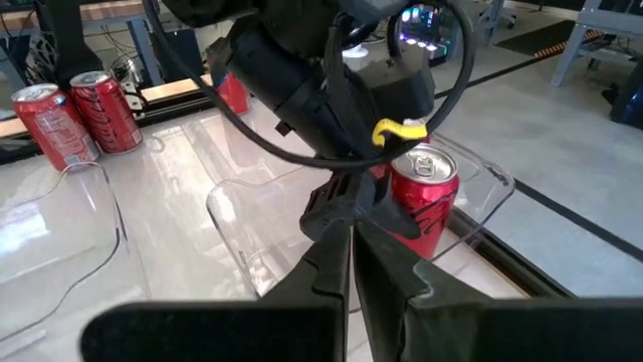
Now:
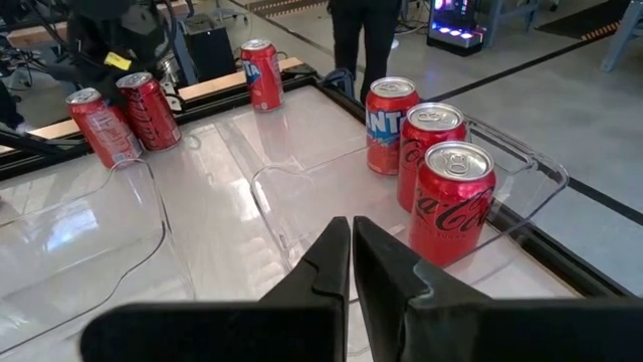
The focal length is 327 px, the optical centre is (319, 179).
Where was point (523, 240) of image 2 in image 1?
[477, 244]
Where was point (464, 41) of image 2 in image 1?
[429, 53]
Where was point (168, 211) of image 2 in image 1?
[124, 218]
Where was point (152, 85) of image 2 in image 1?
[110, 85]
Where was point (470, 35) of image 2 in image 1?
[435, 47]
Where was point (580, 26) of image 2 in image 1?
[533, 44]
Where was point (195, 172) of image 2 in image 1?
[156, 176]
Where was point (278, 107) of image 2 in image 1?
[245, 111]
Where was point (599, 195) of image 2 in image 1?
[549, 201]
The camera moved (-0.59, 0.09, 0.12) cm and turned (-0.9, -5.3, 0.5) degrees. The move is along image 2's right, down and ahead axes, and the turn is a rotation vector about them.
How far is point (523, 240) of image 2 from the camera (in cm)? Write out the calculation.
Same point in image 1: (477, 244)
Lens distortion: small
Without the rotation = (477, 244) rotated by (0.9, 5.3, -0.5) degrees = (516, 240)
Shift in x = 516 - 523 = -7 px, too small to triangulate
Estimated depth ~ 35.6 cm
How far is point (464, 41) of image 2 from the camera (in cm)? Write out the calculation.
Same point in image 1: (429, 53)
Lens distortion: small
Without the rotation = (429, 53) rotated by (0.9, 5.3, -0.5) degrees = (463, 41)
Shift in x = 463 - 464 = -1 px, too small to triangulate
Estimated depth ~ 305.4 cm
